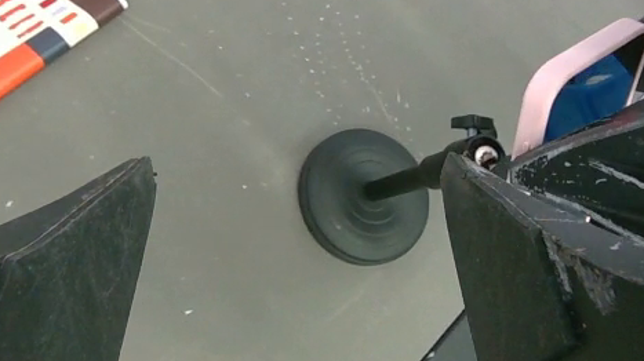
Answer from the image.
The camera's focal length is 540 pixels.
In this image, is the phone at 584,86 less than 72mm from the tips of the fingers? no
